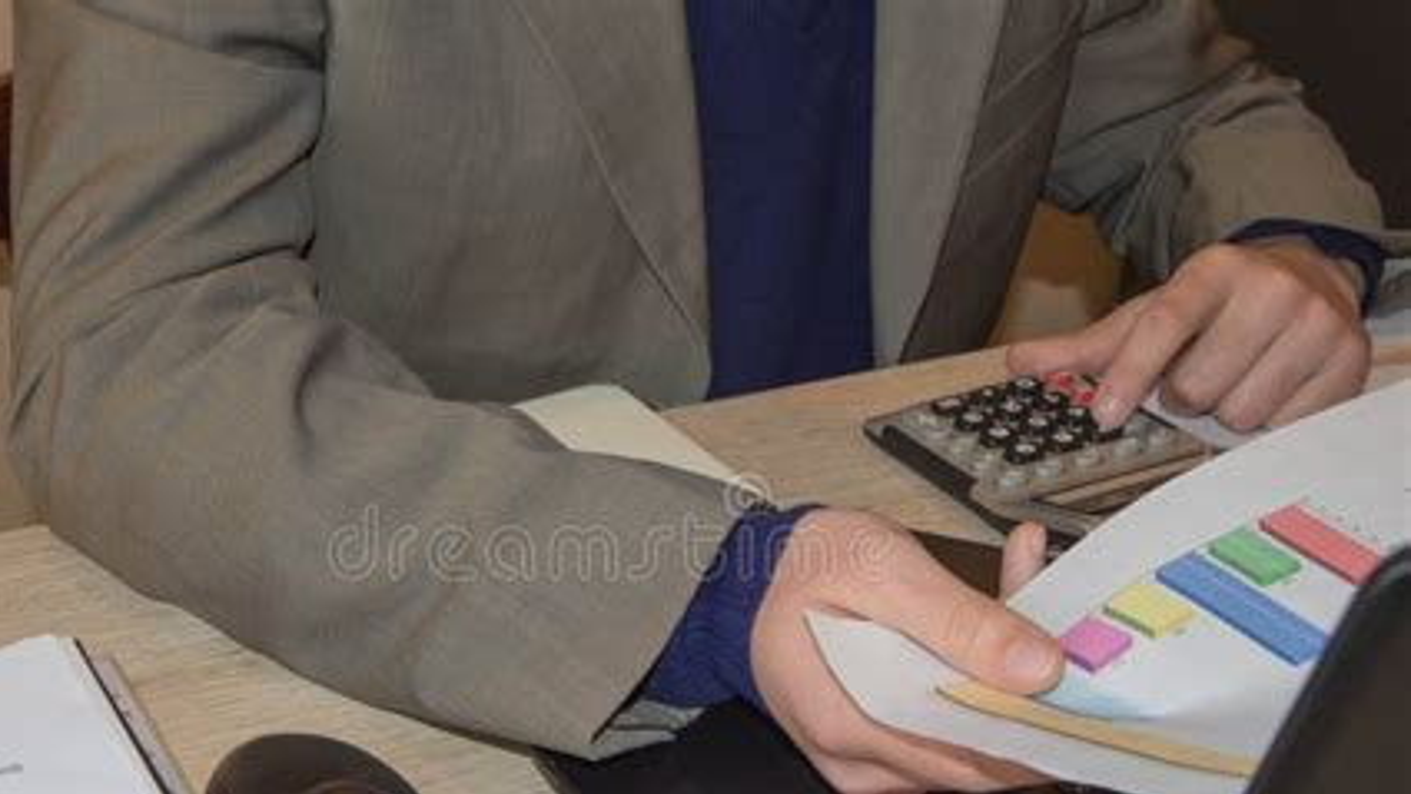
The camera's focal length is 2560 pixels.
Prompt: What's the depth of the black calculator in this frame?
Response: About 109.6 cm from the camera.

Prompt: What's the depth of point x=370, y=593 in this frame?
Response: About 93.6 cm from the camera.

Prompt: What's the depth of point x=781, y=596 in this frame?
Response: About 90.6 cm from the camera.

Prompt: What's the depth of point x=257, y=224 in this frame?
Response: About 106.2 cm from the camera.

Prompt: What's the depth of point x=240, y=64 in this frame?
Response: About 103.1 cm from the camera.

